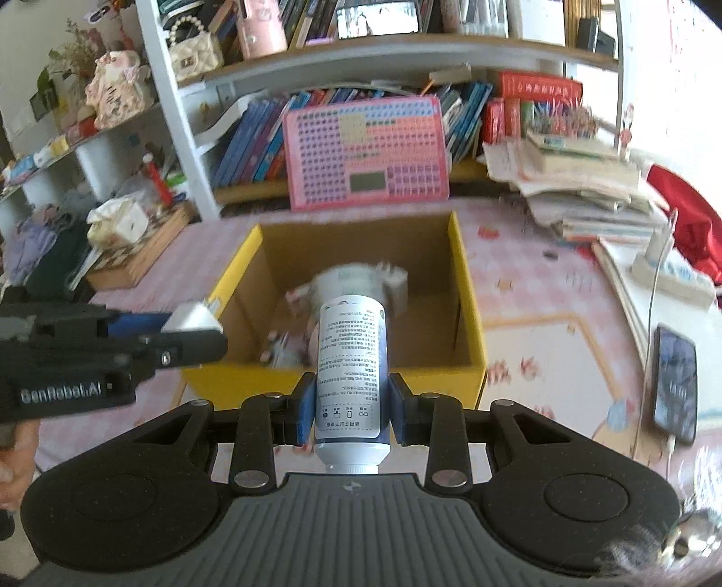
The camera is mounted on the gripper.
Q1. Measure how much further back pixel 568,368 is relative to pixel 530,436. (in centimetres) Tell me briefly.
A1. Estimated 24.2cm.

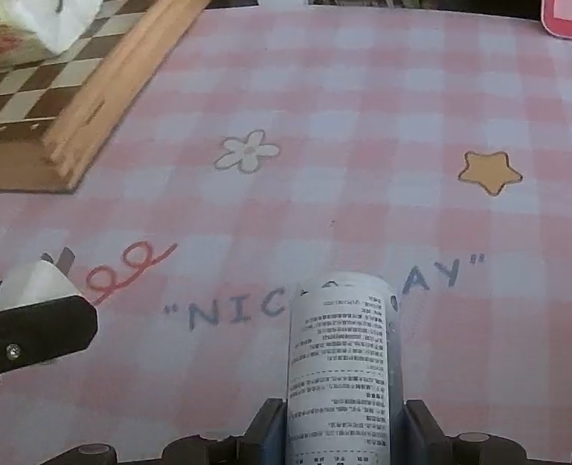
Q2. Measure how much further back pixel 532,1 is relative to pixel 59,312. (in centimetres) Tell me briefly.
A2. Estimated 26.0cm.

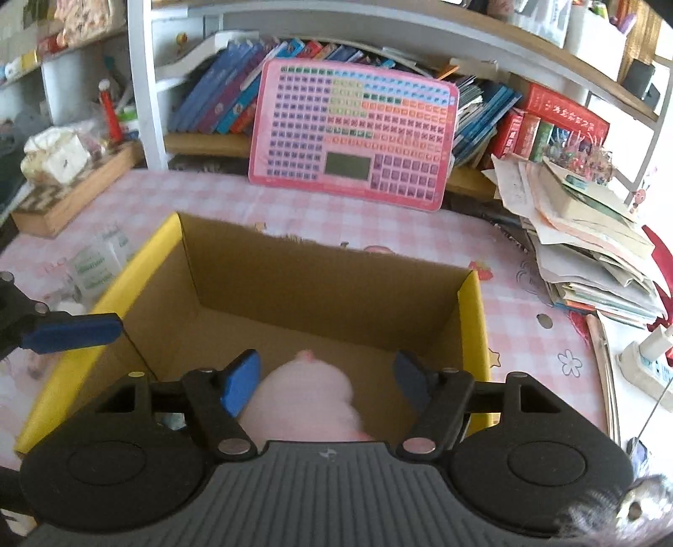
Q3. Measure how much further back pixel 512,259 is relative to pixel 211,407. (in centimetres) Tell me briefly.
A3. Estimated 34.8cm.

